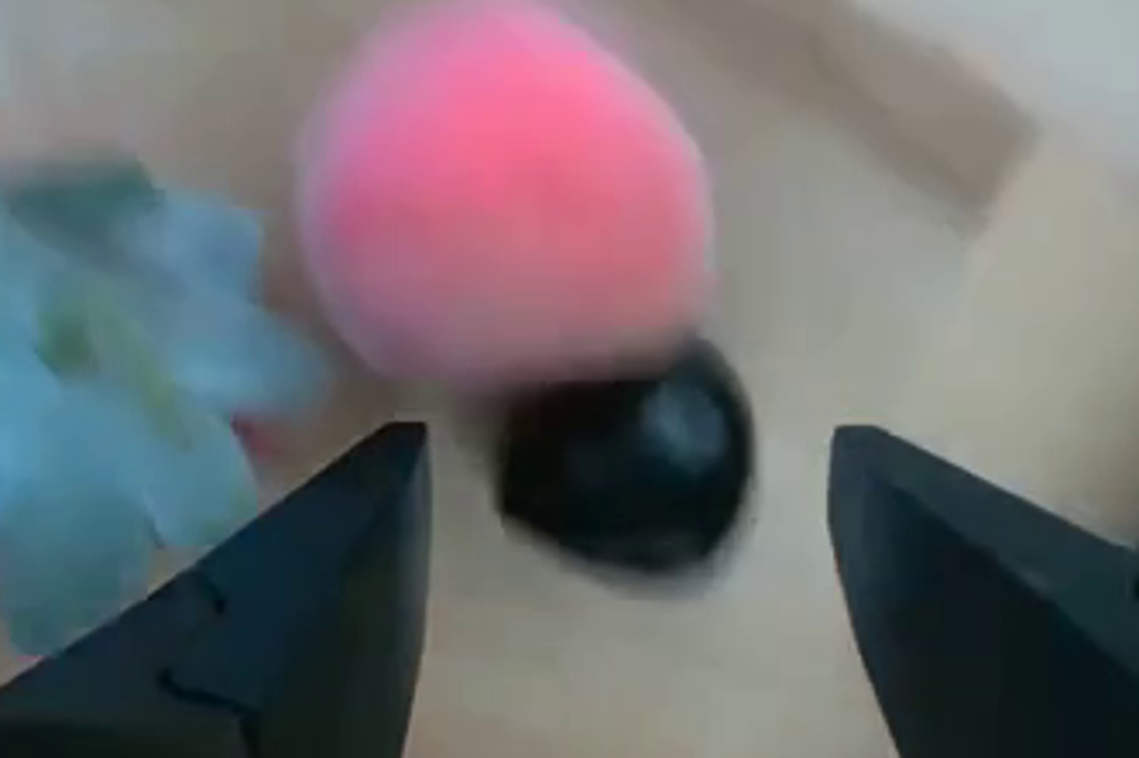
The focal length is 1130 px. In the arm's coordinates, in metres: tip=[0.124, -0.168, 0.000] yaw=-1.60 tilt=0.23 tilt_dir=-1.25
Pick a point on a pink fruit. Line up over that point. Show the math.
Pink fruit: pixel (502, 186)
Spot straight below the gripper: (666, 475)
Error right in the image ≈ -0.017 m
Error up in the image ≈ 0.031 m
Image right, in the arm's axes = (cos(yaw), sin(yaw)) = (cos(-1.60), sin(-1.60)) = (-0.029, -1.000)
Image up, in the arm's axes = (-sin(yaw), cos(yaw)) = (1.000, -0.029)
Move = error right × image right + error up × image up = -0.017 × (-0.029, -1.000) + 0.031 × (1.000, -0.029) = (0.031, 0.016) m
Goal = tip + move = (0.124, -0.168) + (0.031, 0.016) = (0.155, -0.152) m
Length of the move = √(0.031² + 0.016²) = 0.035 m
Already lined up (within 0.02 m)? 0.035 ≥ 0.02, so no
